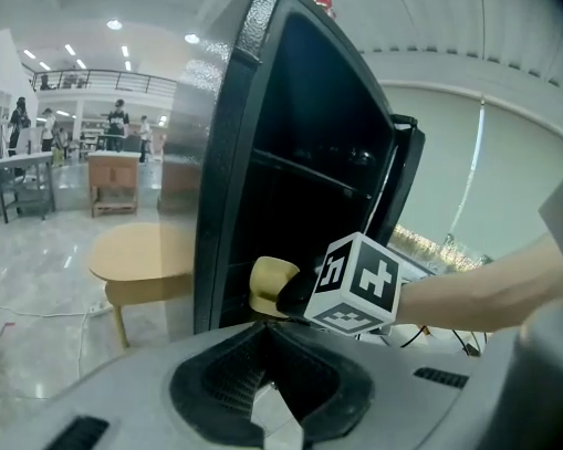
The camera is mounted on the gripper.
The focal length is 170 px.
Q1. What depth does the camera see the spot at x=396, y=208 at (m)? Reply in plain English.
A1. The z-distance from the camera to the spot at x=396, y=208 is 0.343 m.

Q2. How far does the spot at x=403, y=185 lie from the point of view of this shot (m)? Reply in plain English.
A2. The spot at x=403, y=185 sits 0.327 m from the camera.

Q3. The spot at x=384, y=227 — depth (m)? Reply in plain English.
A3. The estimated depth of the spot at x=384, y=227 from the camera is 0.354 m.

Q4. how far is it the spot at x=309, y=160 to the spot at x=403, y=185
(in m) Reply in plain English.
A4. The Euclidean distance from the spot at x=309, y=160 to the spot at x=403, y=185 measures 0.216 m.

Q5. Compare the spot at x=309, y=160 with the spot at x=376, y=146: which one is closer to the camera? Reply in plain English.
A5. Of the spot at x=309, y=160 and the spot at x=376, y=146, the camera is closer to the spot at x=376, y=146.

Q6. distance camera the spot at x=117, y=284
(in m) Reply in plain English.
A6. The depth of the spot at x=117, y=284 is 0.372 m.

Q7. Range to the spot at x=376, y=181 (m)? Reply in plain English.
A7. The spot at x=376, y=181 is at a depth of 0.342 m.

